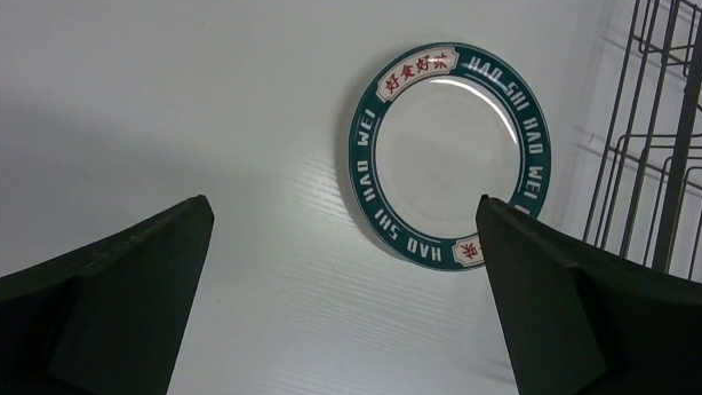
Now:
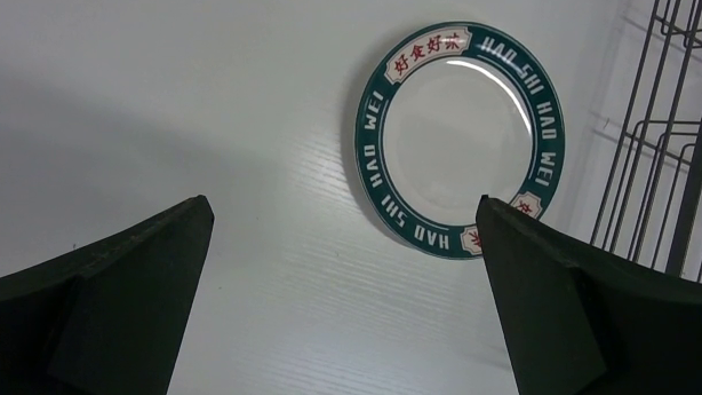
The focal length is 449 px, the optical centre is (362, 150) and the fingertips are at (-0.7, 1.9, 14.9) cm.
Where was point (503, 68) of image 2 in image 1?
[490, 86]
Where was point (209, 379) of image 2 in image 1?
[205, 392]
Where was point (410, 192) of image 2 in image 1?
[403, 206]
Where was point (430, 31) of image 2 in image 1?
[419, 51]
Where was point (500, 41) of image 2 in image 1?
[486, 61]
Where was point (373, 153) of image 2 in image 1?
[366, 169]
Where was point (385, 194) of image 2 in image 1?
[378, 207]
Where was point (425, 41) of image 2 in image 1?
[415, 61]
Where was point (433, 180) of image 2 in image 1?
[425, 194]
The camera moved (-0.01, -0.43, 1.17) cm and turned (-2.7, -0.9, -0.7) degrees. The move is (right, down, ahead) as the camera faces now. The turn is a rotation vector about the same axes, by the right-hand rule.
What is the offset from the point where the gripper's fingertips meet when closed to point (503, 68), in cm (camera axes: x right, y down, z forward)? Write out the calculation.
Same point in image 1: (490, 86)
Lens distortion: small
Without the rotation = (490, 86) rotated by (2.7, 0.9, 0.7) degrees = (500, 66)
Disparity in x = 500 - 503 = -3 px, too small to triangulate
Estimated depth ~ 35.8 cm
Right of the camera = (x - centre x) * depth / focal length = (503 - 362) * 35.8 / 449 = 11.2 cm
Down from the camera = (y - centre y) * depth / focal length = (68 - 150) * 35.8 / 449 = -6.5 cm
From the fingertips = (right, down, depth) - fingertips = (11.2, -6.5, 35.8) - (-0.7, 1.9, 14.9) = (11.9, -8.4, 20.9) cm
Between the fingers? no
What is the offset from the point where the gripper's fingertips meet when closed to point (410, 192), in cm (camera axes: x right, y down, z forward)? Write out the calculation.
Same point in image 1: (403, 206)
Lens distortion: small
Without the rotation = (403, 206) rotated by (2.7, 0.9, 0.7) degrees = (409, 185)
Disparity in y = 185 - 192 = -7 px, too small to triangulate
Estimated depth ~ 34.0 cm
Right of the camera = (x - centre x) * depth / focal length = (410 - 362) * 34.0 / 449 = 3.6 cm
Down from the camera = (y - centre y) * depth / focal length = (192 - 150) * 34.0 / 449 = 3.2 cm
From the fingertips = (right, down, depth) - fingertips = (3.6, 3.2, 34.0) - (-0.7, 1.9, 14.9) = (4.3, 1.3, 19.1) cm
Between the fingers? no
